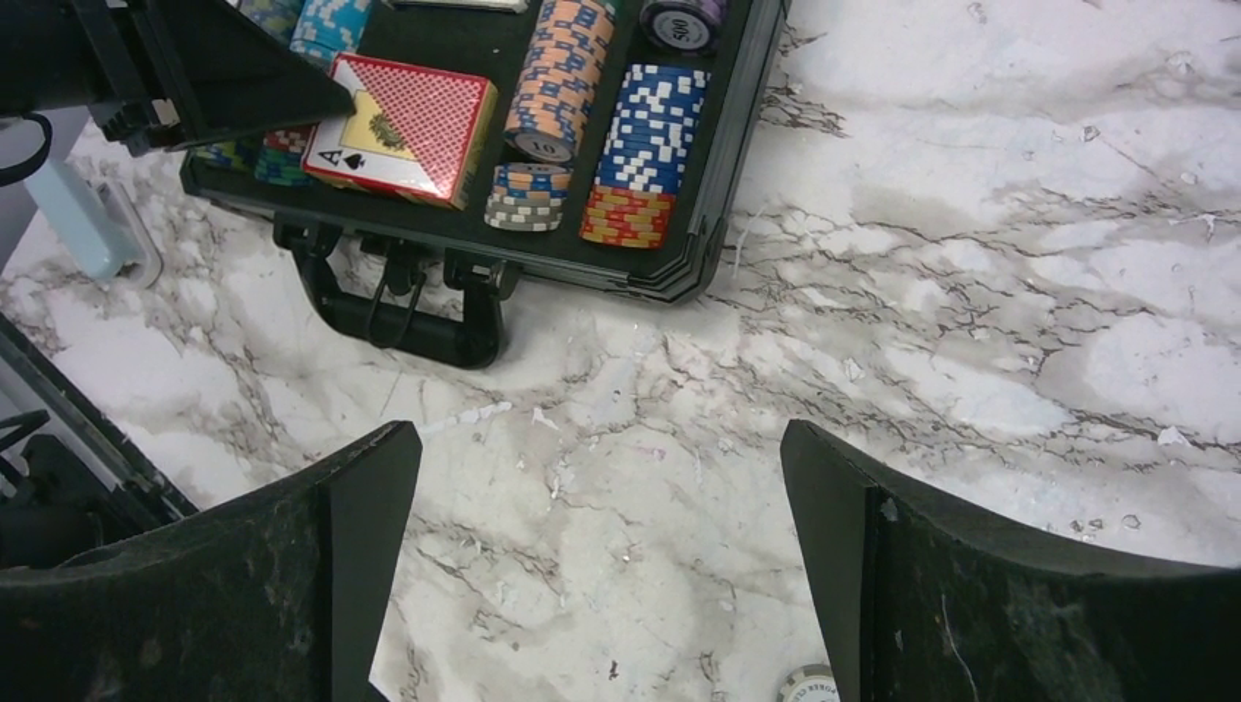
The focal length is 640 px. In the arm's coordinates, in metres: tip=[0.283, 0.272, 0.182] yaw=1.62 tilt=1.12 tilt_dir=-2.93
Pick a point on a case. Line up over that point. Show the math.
Case: pixel (441, 37)
Going straight down, the gripper lands at: (723, 467)
Gap right in the image ≈ -0.130 m
Gap up in the image ≈ 0.225 m
Image right, in the arm's axes = (cos(yaw), sin(yaw)) = (cos(1.62), sin(1.62)) = (-0.049, 0.999)
Image up, in the arm's axes = (-sin(yaw), cos(yaw)) = (-0.999, -0.049)
Move = gap right * image right + gap up * image up = -0.130 * (-0.049, 0.999) + 0.225 * (-0.999, -0.049) = (-0.218, -0.141) m
Target = tip + move = (0.283, 0.272) + (-0.218, -0.141) = (0.065, 0.131) m
Length of the move = sqrt((-0.218)^2 + (-0.141)^2) = 0.260 m
Already lined up (within 0.02 m)? 0.260 >= 0.02, so no
